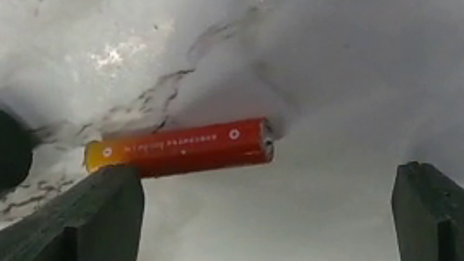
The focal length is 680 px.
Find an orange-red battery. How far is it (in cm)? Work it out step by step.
Location: (243, 141)
Edges: (84, 162), (272, 139)
Size in pixels = √((272 − 84)² + (162 − 139)²) = 189 px
Real size ≈ 4.5 cm
Depth = focal length × real size ÷ size in pixels = 680 × 4.5 ÷ 189 = 16.2 cm
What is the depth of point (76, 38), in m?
0.15
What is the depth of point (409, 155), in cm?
15.1
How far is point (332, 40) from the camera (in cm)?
13.9
